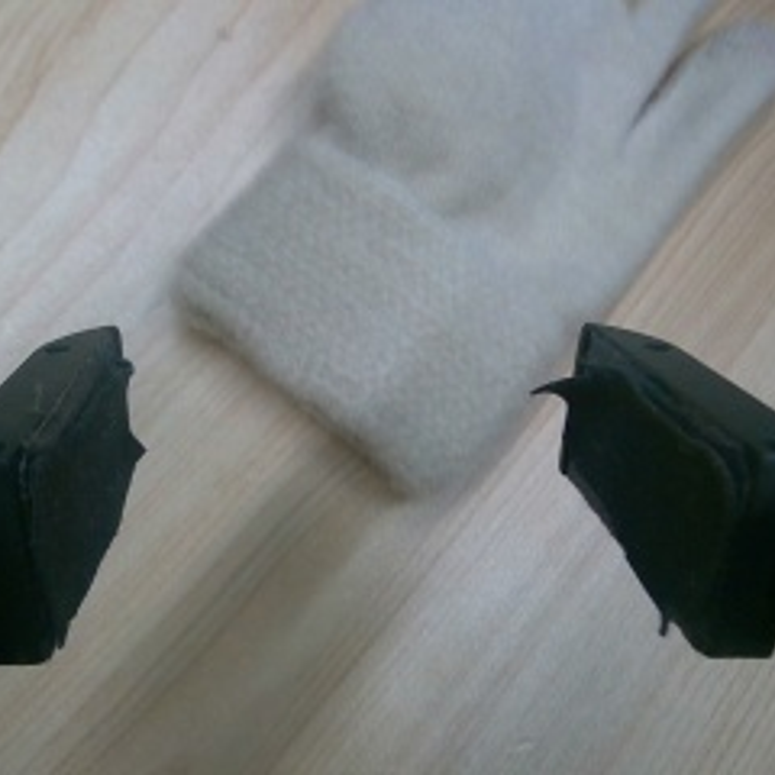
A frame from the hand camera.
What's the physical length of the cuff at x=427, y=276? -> About 8.0 cm
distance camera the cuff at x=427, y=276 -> About 16.0 cm
